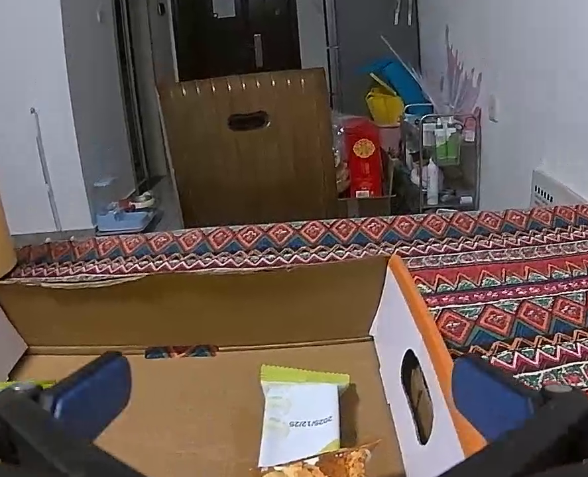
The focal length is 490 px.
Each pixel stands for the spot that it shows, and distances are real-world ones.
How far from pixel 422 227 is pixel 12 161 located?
2766mm

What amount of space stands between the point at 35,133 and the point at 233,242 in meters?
2.504

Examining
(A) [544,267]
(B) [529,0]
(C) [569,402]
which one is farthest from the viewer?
(B) [529,0]

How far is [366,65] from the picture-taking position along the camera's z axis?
111.12 inches

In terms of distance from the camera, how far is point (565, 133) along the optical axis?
1.176 m

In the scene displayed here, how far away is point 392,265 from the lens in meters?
0.329

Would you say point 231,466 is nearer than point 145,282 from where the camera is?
Yes

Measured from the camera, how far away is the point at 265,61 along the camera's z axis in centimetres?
453.5

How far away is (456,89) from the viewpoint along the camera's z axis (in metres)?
2.119

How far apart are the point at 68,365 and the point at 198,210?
0.767 meters

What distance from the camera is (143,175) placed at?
365.7cm

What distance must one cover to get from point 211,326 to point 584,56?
44.95 inches

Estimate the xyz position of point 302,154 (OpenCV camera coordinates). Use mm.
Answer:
(20, -193, 1126)

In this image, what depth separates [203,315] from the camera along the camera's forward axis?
0.357 meters

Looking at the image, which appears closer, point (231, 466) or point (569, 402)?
point (569, 402)

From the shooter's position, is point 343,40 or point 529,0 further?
point 343,40

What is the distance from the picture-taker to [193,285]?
13.64 inches

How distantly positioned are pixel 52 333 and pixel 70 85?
99.72 inches

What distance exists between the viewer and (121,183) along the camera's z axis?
10.614 ft

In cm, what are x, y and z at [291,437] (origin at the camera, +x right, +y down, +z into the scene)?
(-0.1, 10.6, 24.8)

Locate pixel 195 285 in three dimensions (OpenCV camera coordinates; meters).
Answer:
(-0.070, 0.034, 0.347)

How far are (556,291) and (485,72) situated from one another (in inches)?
62.42

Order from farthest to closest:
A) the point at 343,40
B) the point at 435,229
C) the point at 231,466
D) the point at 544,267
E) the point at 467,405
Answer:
the point at 343,40
the point at 435,229
the point at 544,267
the point at 231,466
the point at 467,405
